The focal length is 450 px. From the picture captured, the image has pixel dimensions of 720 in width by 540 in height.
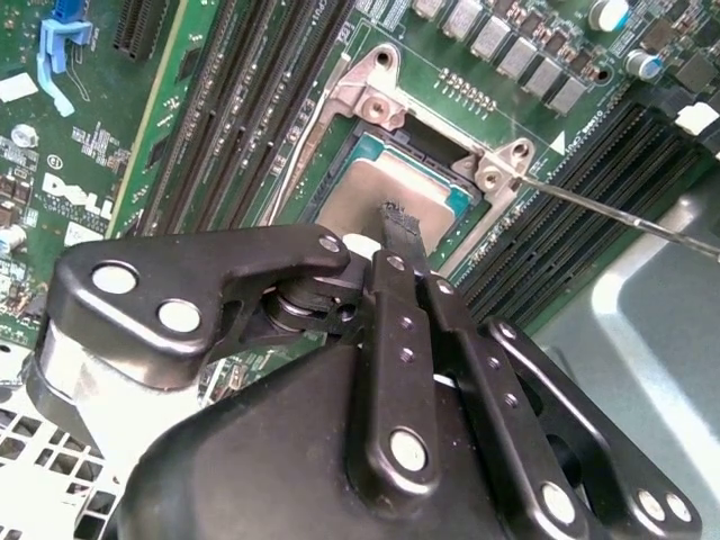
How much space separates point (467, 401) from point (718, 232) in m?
0.125

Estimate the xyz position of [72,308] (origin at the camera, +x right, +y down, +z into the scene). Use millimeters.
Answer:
(-42, 6, 65)

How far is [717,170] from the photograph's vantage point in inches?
6.15

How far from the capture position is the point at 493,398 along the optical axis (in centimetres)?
8.6

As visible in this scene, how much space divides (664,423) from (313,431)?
0.410 feet

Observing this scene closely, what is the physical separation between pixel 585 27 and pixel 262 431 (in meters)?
0.143

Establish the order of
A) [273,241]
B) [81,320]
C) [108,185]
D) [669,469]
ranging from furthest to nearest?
[108,185] > [669,469] > [273,241] > [81,320]

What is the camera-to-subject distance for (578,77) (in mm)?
138

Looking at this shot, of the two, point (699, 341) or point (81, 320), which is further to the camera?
point (699, 341)

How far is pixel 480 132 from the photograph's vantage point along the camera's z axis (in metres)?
0.149

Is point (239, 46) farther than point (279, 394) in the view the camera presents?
Yes

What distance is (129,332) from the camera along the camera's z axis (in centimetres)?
6.4

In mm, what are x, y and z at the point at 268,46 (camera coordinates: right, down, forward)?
(-27, -66, 134)

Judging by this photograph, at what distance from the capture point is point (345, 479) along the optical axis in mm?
63

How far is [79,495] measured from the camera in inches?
9.03

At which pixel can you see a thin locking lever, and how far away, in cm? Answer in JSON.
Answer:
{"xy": [613, 213], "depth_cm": 11.3}

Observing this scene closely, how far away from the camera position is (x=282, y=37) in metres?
0.133

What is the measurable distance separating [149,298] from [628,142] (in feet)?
0.507
